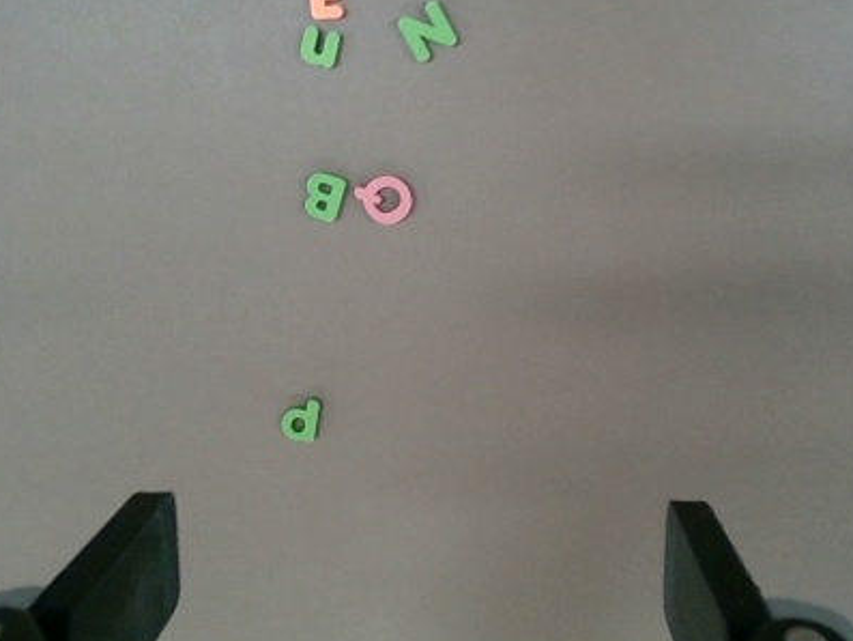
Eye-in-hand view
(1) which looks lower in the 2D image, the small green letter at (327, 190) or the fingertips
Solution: the fingertips
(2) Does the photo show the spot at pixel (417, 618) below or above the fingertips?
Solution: below
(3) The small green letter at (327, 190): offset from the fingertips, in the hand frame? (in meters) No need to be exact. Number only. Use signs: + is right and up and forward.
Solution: [-0.09, 0.05, 0.41]
